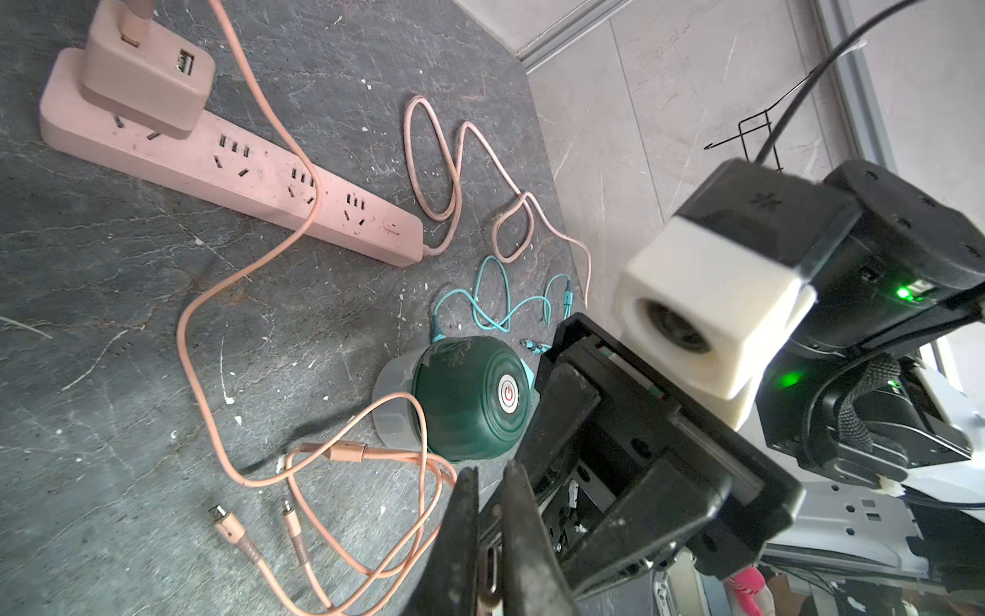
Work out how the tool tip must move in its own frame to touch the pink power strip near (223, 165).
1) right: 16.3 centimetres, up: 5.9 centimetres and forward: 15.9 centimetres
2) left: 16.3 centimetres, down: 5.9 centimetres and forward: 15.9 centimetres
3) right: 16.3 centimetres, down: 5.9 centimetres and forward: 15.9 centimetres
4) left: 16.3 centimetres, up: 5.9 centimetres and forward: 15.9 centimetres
4
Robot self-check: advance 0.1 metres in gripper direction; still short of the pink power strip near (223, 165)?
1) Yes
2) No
1
